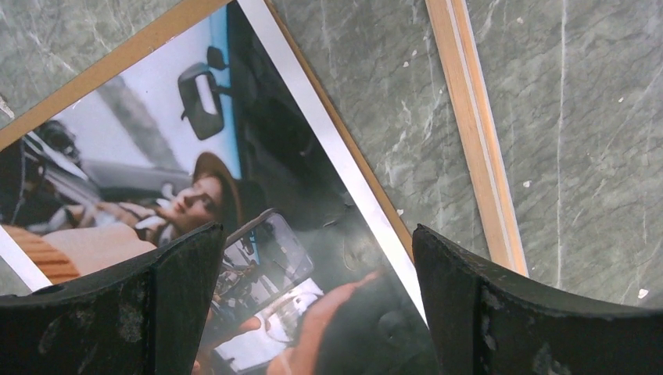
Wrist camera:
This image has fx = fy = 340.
Q: For alignment with the brown backing board at <42, 113>, what lateral step should the arm take?
A. 22.4 cm right
B. 22.4 cm left
A: B. 22.4 cm left
Q: Distance the end effector must still advance to come level with the brown backing board at <42, 113>?
A. 13.1 cm
B. 25.1 cm
C. 48.2 cm
D. 92.3 cm
A: A. 13.1 cm
